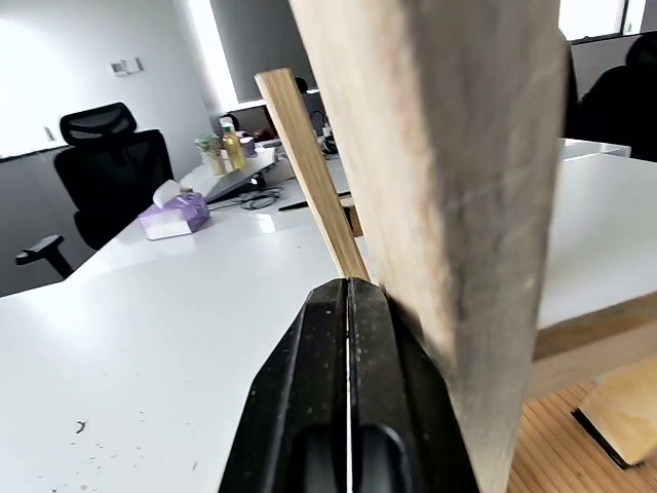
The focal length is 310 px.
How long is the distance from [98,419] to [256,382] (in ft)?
1.009

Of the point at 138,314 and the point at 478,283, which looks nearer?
the point at 478,283

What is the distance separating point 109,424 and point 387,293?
0.304 metres

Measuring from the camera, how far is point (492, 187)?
5.4 cm

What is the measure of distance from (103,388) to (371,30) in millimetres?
382

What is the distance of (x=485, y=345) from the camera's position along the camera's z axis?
2.70 inches

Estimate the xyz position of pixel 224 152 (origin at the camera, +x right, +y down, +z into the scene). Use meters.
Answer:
(-0.452, -0.446, 1.215)

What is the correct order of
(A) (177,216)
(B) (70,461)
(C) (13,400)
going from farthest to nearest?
(A) (177,216) > (C) (13,400) > (B) (70,461)

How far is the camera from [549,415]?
0.651 feet

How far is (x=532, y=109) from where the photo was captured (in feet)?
0.161

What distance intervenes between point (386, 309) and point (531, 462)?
175 millimetres

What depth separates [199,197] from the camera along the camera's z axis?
2.360ft

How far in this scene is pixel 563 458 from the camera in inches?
6.96

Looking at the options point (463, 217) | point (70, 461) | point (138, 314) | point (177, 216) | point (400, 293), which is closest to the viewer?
point (463, 217)

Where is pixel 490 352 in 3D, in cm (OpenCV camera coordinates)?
(3.4, 1.9, 7.0)

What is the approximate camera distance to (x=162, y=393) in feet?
0.939

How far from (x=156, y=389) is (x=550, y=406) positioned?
12.67 inches

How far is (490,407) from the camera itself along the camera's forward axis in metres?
0.078

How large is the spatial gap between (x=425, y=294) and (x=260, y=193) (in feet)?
2.790

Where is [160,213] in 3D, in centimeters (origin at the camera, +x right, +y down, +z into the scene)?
(-37.1, -11.1, 64.4)

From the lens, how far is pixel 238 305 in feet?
1.283
